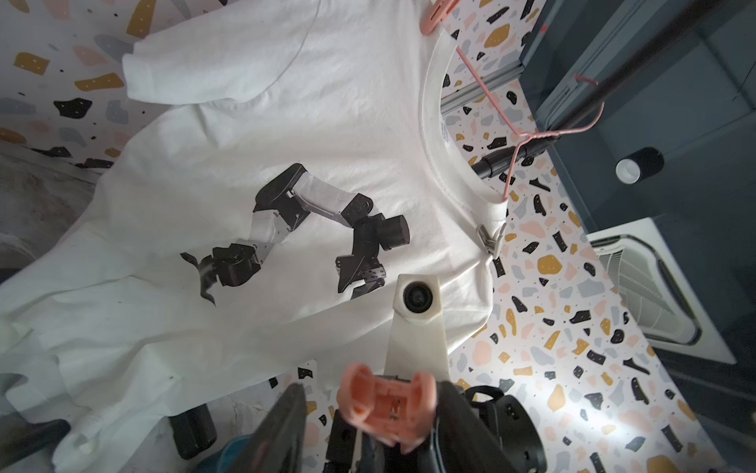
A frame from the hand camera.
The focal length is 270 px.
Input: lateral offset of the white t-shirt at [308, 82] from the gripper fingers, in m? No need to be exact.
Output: Compared with the fingertips, the white t-shirt at [308, 82] sits off to the side by 0.07 metres left.
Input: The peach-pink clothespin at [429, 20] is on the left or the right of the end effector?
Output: The peach-pink clothespin at [429, 20] lies to the gripper's right.
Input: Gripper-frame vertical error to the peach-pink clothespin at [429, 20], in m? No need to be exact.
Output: The gripper's vertical error to the peach-pink clothespin at [429, 20], expressed in its own frame, is 0.16 metres up.
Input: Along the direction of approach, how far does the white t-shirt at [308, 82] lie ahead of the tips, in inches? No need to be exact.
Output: The forward offset of the white t-shirt at [308, 82] from the gripper's fingertips along the gripper's axis is 11 inches.
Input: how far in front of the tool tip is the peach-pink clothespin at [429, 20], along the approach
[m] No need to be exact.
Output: Ignoring sideways offset, the peach-pink clothespin at [429, 20] is ahead of the fingertips along the tool axis by 0.31 metres.
